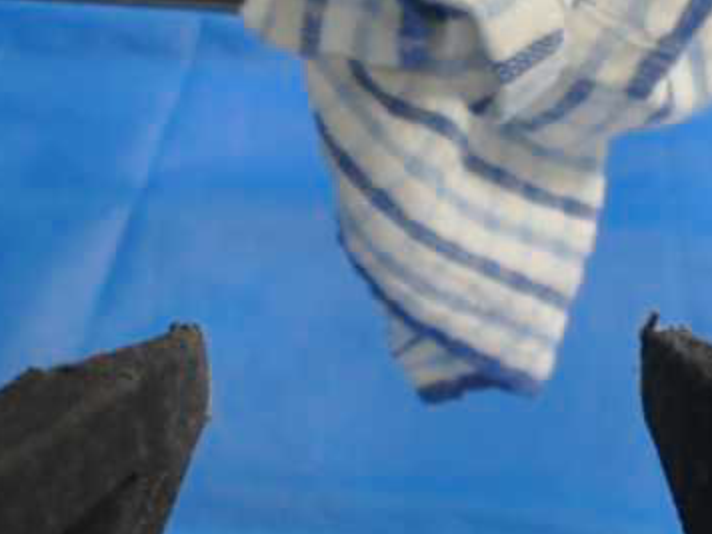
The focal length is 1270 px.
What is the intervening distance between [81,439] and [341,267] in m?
0.48

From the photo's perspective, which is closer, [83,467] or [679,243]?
[83,467]

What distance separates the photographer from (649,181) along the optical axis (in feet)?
2.15

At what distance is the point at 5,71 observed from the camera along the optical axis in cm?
73.4

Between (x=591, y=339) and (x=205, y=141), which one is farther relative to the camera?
(x=205, y=141)

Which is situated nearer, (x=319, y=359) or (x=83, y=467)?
(x=83, y=467)

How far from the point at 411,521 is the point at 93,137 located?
0.30m

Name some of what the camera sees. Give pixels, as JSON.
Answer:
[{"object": "towel", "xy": [487, 59]}]

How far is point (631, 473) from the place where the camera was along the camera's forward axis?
499 mm

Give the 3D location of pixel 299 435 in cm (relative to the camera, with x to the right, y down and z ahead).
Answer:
(-2.3, 6.8, 51.5)

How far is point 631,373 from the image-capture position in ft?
1.78

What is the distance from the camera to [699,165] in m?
0.67

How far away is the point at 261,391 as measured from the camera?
1.753 feet

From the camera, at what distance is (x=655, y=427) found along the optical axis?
6.24 inches

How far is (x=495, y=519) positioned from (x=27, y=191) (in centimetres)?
30.4

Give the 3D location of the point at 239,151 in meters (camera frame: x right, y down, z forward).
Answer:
(-0.061, -0.061, 0.672)

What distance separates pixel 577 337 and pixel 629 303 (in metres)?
0.04

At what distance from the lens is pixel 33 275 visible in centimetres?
59.4
